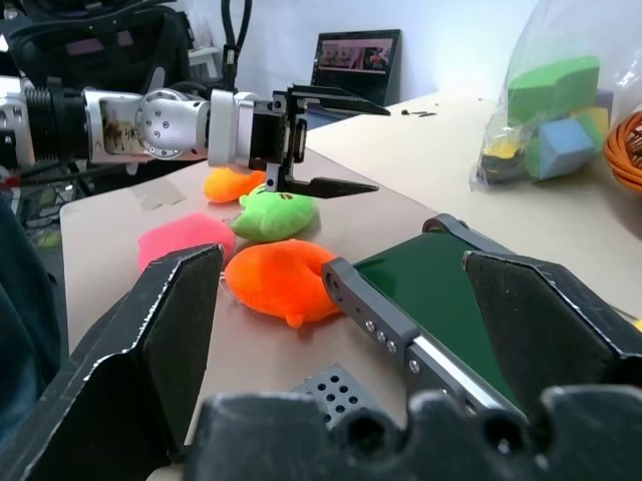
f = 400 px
Q1. How much is the distance from point x=292, y=139 to point x=549, y=372 (m)? Answer in JSON.
A1. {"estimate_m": 0.284}

Q2. Which is nearer to us in this shot, point x=271, y=318 or point x=535, y=345? Answer in JSON.
A2. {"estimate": "point x=535, y=345"}

Q3. Estimate the distance between the camera and point x=521, y=114. Use m. Answer in JSON.
A3. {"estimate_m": 0.449}

Q4. Determine the additional camera distance of point x=292, y=139 over point x=602, y=383. Use m. Answer in JSON.
A4. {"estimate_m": 0.268}

Q5. Estimate the camera's range to point x=549, y=372. Use m. Answer in JSON.
A5. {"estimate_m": 0.070}

Q6. Roughly how far is point x=271, y=318 from point x=602, y=383 in the actual scene (m)? Answer in JSON.
A6. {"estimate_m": 0.300}

Q7. From this vantage point, how far off is point x=332, y=362 (m)? Answer in JSON.
A7. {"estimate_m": 0.294}

Q8. Roughly how far is point x=332, y=362 from point x=535, y=345 in the actual scene (m)? Answer in JSON.
A8. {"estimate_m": 0.234}

